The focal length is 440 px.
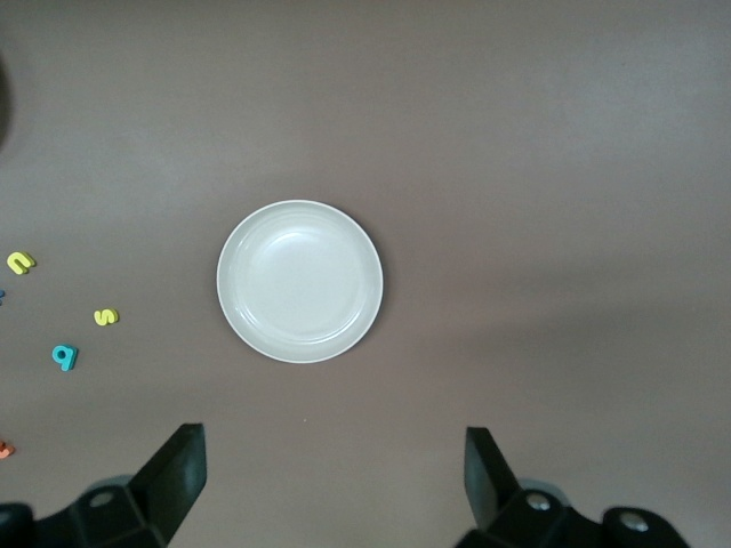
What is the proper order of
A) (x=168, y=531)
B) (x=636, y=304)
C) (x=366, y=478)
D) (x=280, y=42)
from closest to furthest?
(x=168, y=531) < (x=280, y=42) < (x=636, y=304) < (x=366, y=478)

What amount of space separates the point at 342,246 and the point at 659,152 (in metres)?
0.399

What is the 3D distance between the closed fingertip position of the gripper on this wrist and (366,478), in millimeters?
487

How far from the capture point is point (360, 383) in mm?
575

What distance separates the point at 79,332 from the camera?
564mm

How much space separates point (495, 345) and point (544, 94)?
31.0cm

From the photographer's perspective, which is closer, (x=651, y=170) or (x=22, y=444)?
(x=651, y=170)

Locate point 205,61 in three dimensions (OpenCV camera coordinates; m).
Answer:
(-0.190, -0.249, 0.509)

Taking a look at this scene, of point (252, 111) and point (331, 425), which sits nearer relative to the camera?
point (252, 111)

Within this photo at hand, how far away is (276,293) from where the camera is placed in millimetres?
551

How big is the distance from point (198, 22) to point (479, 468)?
1.831ft

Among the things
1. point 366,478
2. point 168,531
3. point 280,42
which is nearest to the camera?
point 168,531

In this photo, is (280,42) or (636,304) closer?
(280,42)

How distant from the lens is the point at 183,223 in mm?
541

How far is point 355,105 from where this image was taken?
517 millimetres

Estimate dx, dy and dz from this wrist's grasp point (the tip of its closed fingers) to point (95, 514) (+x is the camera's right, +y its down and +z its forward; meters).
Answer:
(-0.050, -0.006, -0.066)

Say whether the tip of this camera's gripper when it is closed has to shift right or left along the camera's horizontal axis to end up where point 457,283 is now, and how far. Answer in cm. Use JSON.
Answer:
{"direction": "right", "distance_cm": 12.2}

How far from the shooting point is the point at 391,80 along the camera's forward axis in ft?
1.682

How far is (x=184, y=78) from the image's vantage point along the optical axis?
51.2 centimetres

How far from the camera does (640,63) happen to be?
1.672ft

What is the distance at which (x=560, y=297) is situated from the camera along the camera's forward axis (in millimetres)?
556

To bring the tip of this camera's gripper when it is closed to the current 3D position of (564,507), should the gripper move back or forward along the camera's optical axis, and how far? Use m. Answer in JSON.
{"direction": "back", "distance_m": 0.060}

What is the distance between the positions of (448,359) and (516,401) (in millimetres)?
109

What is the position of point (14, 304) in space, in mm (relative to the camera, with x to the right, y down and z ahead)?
(-451, 36, 557)

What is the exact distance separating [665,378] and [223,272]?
582 mm

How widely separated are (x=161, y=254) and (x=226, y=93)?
0.691ft

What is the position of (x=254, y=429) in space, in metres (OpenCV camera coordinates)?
(-0.152, 0.206, 0.588)
